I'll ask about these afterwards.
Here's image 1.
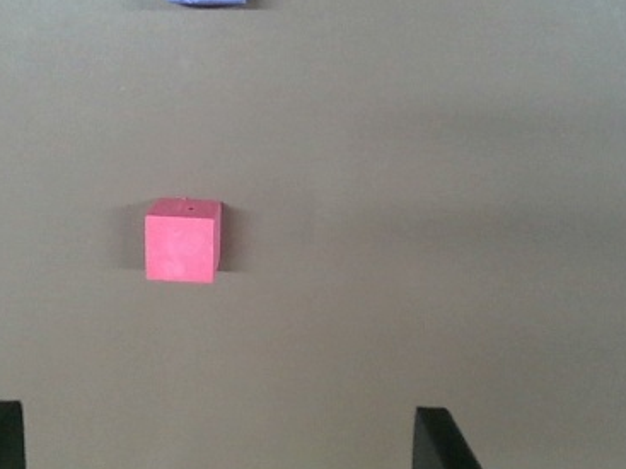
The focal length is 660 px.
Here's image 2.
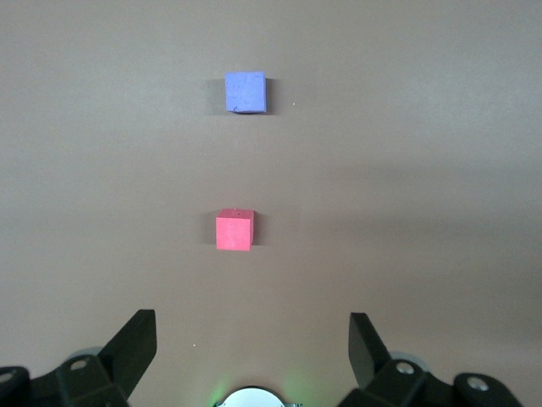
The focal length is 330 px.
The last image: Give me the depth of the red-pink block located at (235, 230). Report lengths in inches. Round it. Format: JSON {"answer_in": 23}
